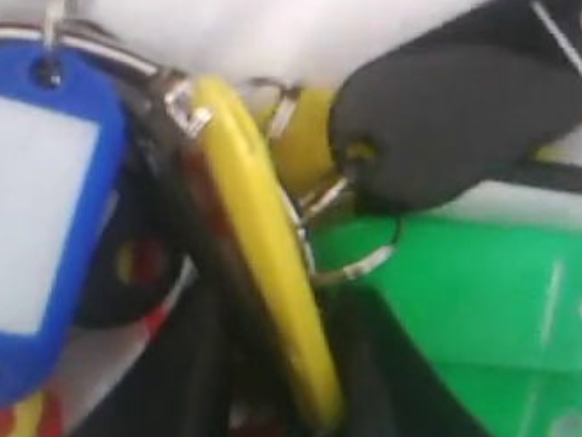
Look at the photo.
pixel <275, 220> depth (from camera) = 3.8 in
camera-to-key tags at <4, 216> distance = 3.9 in
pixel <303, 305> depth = 3.9 in
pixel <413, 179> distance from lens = 4.5 in
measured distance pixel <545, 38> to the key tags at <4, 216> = 2.8 in
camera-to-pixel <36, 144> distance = 3.9 in
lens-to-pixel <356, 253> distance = 4.6 in
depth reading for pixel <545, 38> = 4.5 in
